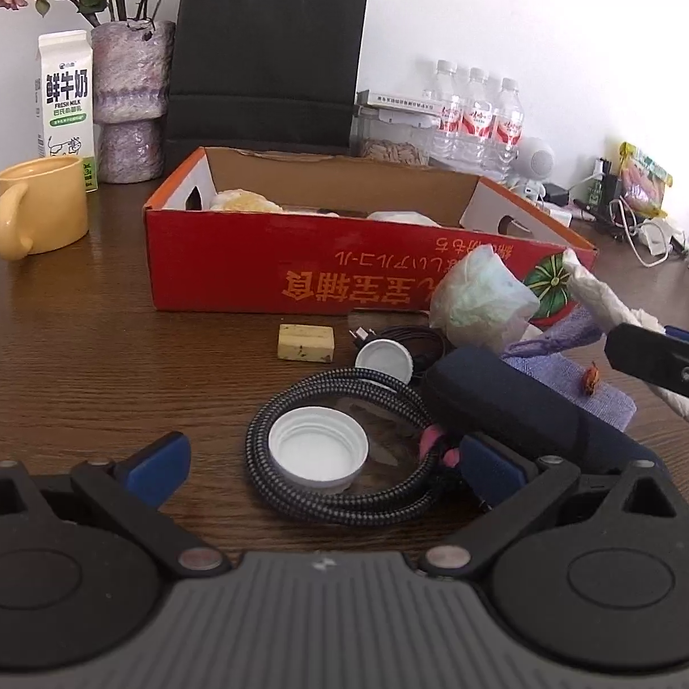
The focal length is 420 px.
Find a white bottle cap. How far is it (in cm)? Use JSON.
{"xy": [317, 447], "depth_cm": 16.9}
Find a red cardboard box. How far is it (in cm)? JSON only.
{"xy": [209, 260], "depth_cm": 24.8}
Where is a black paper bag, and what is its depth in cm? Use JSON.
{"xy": [266, 43], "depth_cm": 45.9}
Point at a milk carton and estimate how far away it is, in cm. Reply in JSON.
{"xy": [65, 53], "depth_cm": 37.0}
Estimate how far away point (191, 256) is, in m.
0.245
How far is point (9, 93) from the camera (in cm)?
48.6
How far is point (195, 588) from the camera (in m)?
0.051
